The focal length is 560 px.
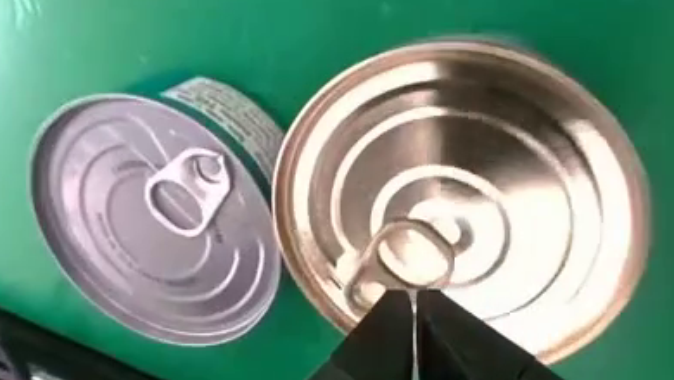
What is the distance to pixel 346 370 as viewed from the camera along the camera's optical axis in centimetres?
7.0

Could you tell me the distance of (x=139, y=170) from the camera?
0.534 ft

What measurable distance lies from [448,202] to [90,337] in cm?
19.1

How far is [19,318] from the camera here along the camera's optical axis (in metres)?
0.257

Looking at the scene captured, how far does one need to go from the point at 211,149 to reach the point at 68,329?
0.149m

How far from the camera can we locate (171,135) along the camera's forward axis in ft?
0.507

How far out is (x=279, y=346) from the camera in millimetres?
215

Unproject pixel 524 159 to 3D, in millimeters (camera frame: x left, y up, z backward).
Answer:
(-40, 6, -118)

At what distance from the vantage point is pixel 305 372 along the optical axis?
0.217 m

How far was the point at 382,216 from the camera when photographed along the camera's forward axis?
0.429ft

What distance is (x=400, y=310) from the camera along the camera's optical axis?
0.304 ft

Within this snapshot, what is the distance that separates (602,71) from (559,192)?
4.3 centimetres

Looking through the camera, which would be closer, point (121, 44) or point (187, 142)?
point (187, 142)

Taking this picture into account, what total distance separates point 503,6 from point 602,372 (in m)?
0.121

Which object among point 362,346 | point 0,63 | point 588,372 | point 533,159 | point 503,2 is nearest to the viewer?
point 362,346

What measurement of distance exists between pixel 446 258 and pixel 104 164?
0.337 feet

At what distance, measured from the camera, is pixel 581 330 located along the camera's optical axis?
12.4cm

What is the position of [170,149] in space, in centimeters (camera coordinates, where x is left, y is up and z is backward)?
(4.6, 1.1, -15.7)

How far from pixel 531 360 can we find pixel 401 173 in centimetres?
6.1

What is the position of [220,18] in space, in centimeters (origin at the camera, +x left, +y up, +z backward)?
(3.4, 5.0, -16.8)

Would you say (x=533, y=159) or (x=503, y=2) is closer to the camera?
(x=533, y=159)

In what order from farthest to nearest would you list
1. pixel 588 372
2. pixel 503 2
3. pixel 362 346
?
pixel 588 372 → pixel 503 2 → pixel 362 346

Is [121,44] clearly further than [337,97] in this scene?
Yes
